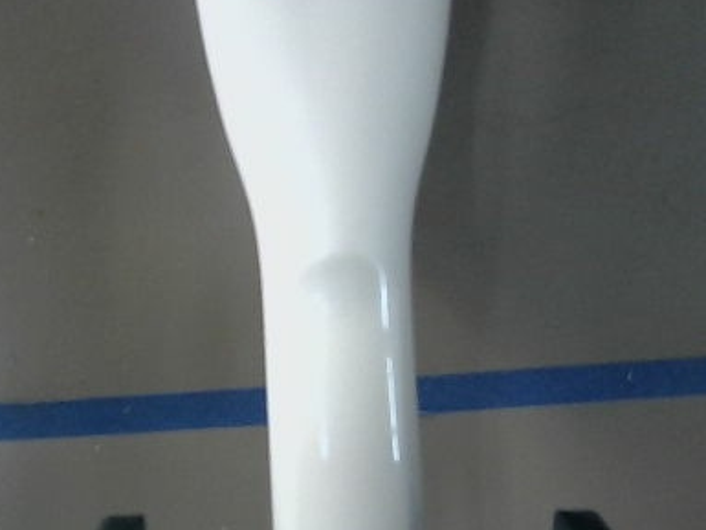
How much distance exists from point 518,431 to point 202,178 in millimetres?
96

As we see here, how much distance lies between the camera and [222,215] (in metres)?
0.181

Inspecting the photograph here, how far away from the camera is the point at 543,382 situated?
20.2 centimetres

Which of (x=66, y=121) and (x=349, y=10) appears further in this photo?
(x=66, y=121)

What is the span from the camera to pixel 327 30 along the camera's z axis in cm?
11.5

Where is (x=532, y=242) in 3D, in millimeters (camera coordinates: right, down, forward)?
(40, -5, 191)

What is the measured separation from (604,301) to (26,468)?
0.139 meters

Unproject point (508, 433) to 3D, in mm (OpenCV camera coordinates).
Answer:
(37, 40, 206)

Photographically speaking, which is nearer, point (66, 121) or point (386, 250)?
point (386, 250)

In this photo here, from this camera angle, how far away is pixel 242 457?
0.657ft

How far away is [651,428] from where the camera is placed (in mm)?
209

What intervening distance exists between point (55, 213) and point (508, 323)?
10.3 cm

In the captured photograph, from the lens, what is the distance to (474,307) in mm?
194

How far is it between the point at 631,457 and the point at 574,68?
0.095 meters

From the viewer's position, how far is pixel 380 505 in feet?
0.429

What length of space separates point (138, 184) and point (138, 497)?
77mm

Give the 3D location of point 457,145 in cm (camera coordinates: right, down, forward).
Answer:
(2.2, -2.5, 18.2)

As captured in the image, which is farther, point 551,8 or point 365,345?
point 551,8

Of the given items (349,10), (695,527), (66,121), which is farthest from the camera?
(695,527)

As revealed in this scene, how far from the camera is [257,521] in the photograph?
8.13 inches

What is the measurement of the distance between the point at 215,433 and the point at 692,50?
5.27 inches

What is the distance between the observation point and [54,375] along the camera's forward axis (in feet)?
0.618

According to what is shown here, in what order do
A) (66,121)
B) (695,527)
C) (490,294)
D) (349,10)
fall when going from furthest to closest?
(695,527) > (490,294) > (66,121) > (349,10)
